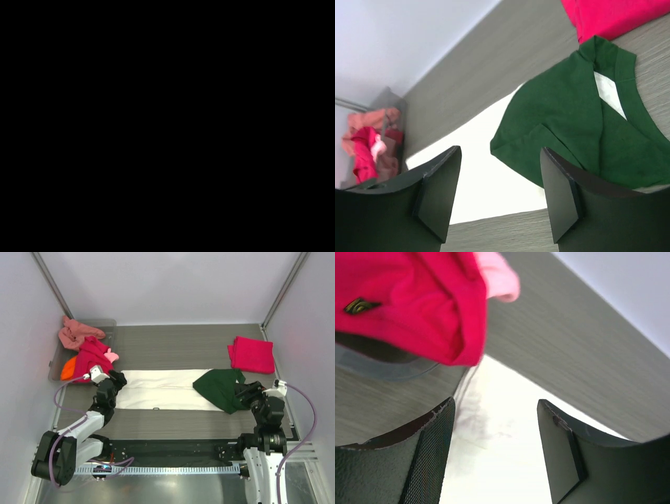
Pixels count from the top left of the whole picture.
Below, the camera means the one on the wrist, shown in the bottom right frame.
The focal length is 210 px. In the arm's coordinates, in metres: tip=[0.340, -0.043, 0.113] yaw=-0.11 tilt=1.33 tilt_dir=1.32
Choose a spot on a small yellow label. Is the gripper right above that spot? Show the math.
Small yellow label: at (359, 304)
Where the gripper would land: (454, 428)
Offset right in the image ≈ -0.103 m
Offset up in the image ≈ 0.063 m
Image right, in the arm's axes = (cos(yaw), sin(yaw)) = (cos(-0.11), sin(-0.11)) = (0.994, -0.110)
Image up, in the arm's axes = (-sin(yaw), cos(yaw)) = (0.110, 0.994)
Move = offset right × image right + offset up × image up = -0.103 × (0.994, -0.110) + 0.063 × (0.110, 0.994) = (-0.095, 0.074) m
New position = tip + move = (0.340, -0.043) + (-0.095, 0.074) = (0.245, 0.031) m
Distance to move = √((-0.095)² + 0.074²) = 0.120 m
Lined up (within 0.02 m)? 0.120 ≥ 0.02, so no
